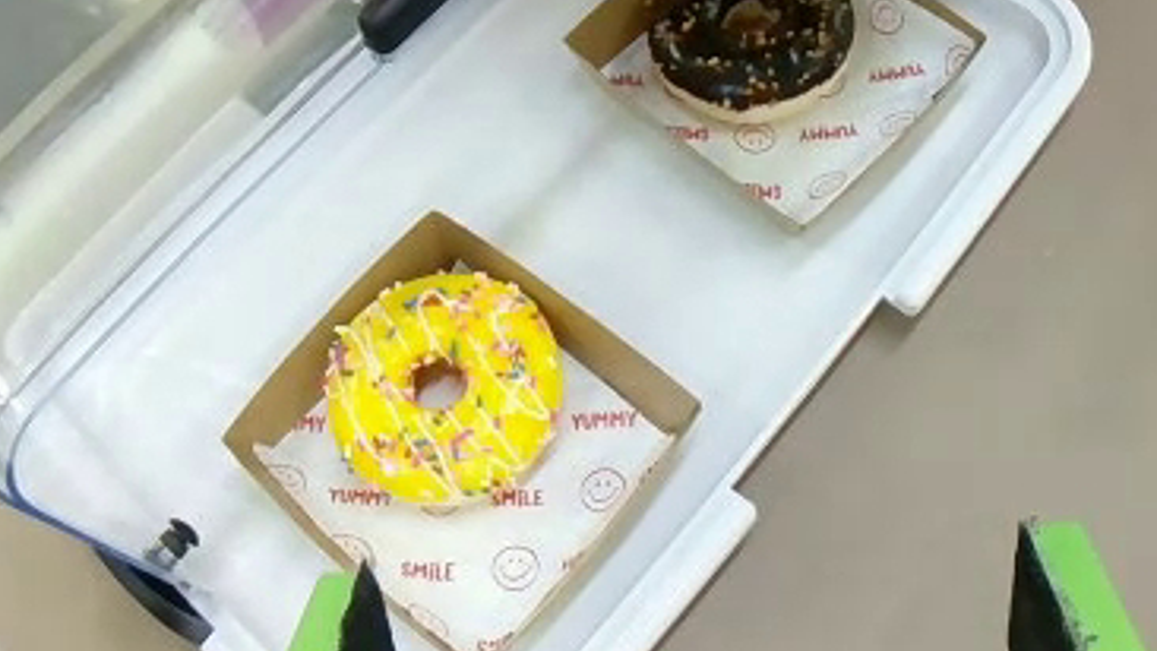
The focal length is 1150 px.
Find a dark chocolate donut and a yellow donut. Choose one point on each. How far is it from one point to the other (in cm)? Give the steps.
Dark chocolate donut: at (750, 17), depth ≈ 50.5 cm
Yellow donut: at (469, 323), depth ≈ 43.5 cm
Offset in the image plane ≈ 17.3 cm
Depth offset = 50.5 - 43.5 = 7.0 cm
Total distance = √(offset in the image plane² + depth offset²) = √(17.3² + 7.0²) = 18.7 cm
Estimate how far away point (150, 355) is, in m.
0.477
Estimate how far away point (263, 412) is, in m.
0.435
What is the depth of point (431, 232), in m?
0.461
